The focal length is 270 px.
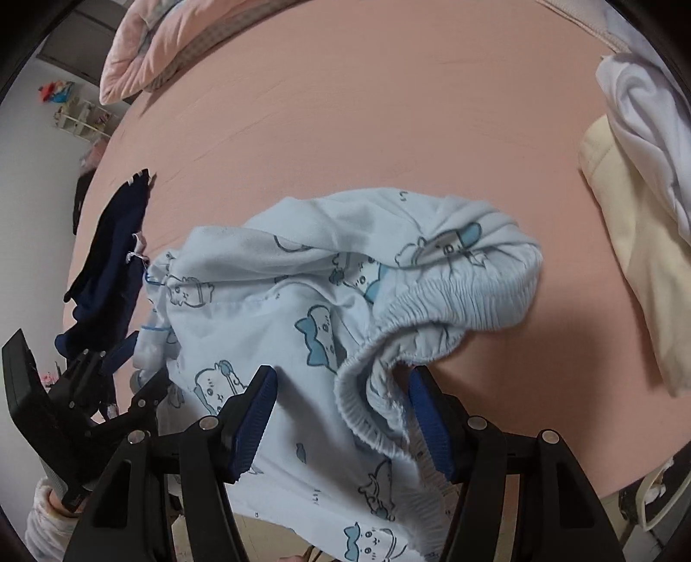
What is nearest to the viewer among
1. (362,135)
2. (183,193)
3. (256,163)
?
(362,135)

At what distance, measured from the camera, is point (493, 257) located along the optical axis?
0.110 metres

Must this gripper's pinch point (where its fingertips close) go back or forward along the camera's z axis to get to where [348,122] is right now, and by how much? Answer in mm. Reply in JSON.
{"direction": "forward", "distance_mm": 59}

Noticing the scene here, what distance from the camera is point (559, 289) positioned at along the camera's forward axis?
11.4 centimetres

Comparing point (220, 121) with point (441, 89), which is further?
point (220, 121)

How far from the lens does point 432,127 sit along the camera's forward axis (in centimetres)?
15.9

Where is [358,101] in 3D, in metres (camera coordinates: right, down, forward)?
(0.012, -0.173, 0.189)

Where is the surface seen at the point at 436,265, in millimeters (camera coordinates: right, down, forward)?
(43, -15, 118)

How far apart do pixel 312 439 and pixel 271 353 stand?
1.88 inches

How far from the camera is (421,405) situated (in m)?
0.096

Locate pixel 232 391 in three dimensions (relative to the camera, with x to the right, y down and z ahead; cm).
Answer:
(-6.4, 5.5, 13.7)

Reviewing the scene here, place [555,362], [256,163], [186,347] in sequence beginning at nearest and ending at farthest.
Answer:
[555,362]
[186,347]
[256,163]

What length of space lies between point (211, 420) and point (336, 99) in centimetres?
26.2

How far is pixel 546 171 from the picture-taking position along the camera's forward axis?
4.83 inches

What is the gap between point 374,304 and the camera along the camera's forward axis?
0.424ft

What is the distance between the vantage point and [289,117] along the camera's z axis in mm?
218

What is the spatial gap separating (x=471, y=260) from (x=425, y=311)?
33 millimetres

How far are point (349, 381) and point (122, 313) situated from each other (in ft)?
1.145

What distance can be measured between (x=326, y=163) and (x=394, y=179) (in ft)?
0.195

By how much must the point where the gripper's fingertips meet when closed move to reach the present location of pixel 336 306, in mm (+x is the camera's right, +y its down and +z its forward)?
(-5, -32, 7)

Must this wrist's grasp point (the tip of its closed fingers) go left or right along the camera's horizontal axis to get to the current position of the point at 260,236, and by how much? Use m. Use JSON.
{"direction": "left", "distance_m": 0.044}

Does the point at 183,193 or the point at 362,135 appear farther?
the point at 183,193

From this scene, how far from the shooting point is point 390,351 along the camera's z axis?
115 mm

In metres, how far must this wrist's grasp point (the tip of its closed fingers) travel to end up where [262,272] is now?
0.067

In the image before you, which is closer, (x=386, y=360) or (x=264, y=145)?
(x=386, y=360)

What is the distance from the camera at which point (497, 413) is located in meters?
0.119

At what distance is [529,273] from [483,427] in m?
0.076
